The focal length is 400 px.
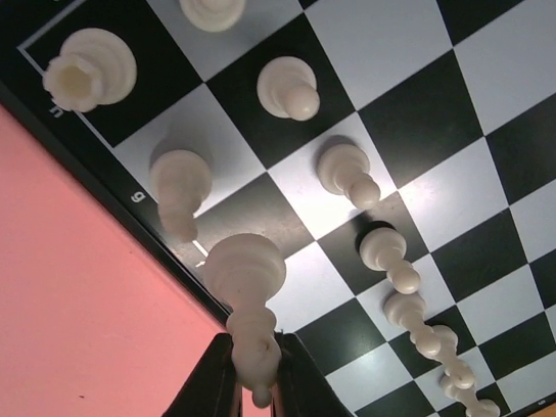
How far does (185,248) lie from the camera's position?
0.422 feet

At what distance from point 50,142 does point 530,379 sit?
231mm

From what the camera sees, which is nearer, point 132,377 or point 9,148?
point 9,148

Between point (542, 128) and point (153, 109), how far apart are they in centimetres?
12.1

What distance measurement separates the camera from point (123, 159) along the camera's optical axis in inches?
4.38

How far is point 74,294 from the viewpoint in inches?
5.63

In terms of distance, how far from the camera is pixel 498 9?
112mm

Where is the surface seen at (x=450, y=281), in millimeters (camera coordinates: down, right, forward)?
(28, 66, 157)

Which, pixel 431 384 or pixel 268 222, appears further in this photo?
pixel 431 384

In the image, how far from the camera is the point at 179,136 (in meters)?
0.111

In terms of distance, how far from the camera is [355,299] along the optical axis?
0.152 meters

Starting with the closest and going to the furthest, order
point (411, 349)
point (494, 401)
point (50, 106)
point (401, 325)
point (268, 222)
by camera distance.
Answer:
1. point (50, 106)
2. point (268, 222)
3. point (401, 325)
4. point (411, 349)
5. point (494, 401)

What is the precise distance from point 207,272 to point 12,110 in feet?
0.220

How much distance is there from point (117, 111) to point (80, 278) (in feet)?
0.225

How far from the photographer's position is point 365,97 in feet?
0.383

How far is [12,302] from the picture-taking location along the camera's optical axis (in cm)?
14.0

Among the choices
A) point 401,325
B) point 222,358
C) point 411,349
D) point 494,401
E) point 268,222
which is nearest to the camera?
point 222,358

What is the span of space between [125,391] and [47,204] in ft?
0.309

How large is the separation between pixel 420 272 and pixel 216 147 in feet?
0.295

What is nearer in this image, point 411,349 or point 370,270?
point 370,270

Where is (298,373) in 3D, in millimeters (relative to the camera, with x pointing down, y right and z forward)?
(29, 4, 70)

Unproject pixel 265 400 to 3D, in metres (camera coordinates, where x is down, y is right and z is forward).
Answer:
(0.035, -0.002, 0.072)

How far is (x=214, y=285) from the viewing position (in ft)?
0.309
